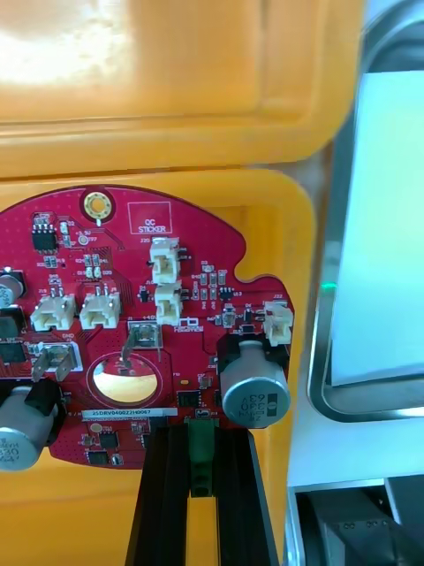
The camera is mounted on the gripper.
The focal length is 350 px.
Question: Depth reading at the surface at (130,144)?
Answer: 135 millimeters.

Question: Is the surface at (363,163) or is the surface at (141,180) the farther one from the camera?
Answer: The surface at (363,163).

Question: How much distance separates the camera from the surface at (278,211)?
Answer: 149 millimeters.

Question: Given 100 millimeters, is the surface at (248,71) nearer the camera than that? True or false?
Answer: False.

